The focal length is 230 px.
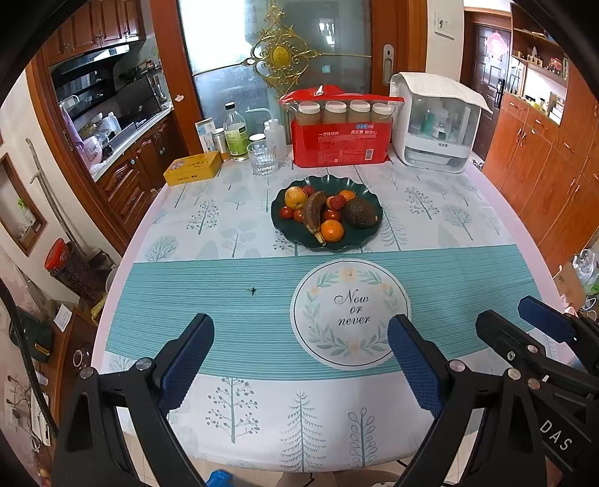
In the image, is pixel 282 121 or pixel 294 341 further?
pixel 282 121

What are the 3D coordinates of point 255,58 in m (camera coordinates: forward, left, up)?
(0.528, 0.134, 0.620)

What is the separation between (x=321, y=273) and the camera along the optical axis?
415 millimetres

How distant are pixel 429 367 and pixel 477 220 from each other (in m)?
0.59

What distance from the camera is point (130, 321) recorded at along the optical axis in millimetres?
367

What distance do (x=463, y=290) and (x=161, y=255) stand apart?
25.69 inches

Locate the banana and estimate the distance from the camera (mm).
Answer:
(314, 213), 440 mm

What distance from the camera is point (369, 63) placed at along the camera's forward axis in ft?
1.77

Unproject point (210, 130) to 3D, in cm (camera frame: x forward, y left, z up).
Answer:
(67.5, 30.5, 42.9)

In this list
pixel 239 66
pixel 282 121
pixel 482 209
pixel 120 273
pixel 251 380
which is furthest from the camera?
pixel 282 121

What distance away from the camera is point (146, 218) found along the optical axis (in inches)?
22.39

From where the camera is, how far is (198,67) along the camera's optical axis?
52.5 centimetres

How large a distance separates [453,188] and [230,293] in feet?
2.15

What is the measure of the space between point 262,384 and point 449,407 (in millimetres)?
305

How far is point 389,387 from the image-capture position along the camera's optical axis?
279 millimetres

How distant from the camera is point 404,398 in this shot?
26.4 cm

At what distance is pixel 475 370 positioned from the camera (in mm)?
263

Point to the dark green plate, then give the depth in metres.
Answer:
(362,236), 0.439 metres

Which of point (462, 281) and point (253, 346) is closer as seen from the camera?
point (253, 346)
